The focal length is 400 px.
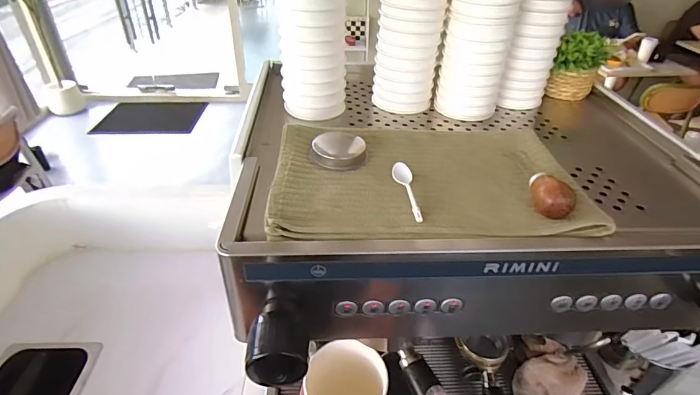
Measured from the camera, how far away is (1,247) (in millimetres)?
754

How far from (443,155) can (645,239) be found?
0.202 metres

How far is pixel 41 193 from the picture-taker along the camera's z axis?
0.822 meters

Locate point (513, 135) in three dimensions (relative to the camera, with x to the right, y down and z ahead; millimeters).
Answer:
(200, -77, 485)

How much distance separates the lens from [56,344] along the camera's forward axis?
2.350ft

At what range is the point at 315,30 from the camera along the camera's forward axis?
480 mm

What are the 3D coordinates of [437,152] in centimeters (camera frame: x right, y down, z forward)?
(10.1, -5.3, 45.8)

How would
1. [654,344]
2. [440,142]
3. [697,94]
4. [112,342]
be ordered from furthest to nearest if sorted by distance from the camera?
1. [697,94]
2. [112,342]
3. [654,344]
4. [440,142]

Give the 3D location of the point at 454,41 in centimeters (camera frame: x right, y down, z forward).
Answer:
(14.0, -20.8, 52.1)

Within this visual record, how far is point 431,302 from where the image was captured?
36.8 cm

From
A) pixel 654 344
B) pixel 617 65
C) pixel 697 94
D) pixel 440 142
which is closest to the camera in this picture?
pixel 440 142

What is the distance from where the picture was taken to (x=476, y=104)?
0.548m

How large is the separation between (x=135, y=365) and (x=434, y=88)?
69.9 centimetres

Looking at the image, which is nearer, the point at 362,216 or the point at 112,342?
the point at 362,216

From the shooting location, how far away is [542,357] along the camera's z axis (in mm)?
556

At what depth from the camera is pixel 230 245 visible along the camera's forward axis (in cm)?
32.3

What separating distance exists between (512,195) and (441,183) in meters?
0.070

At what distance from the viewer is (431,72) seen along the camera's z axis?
21.79 inches

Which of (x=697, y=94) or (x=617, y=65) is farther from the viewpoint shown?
(x=617, y=65)

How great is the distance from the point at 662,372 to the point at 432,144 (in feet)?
1.555

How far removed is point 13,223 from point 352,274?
793 millimetres

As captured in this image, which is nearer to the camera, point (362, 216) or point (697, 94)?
point (362, 216)

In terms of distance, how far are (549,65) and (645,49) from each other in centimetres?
234.9
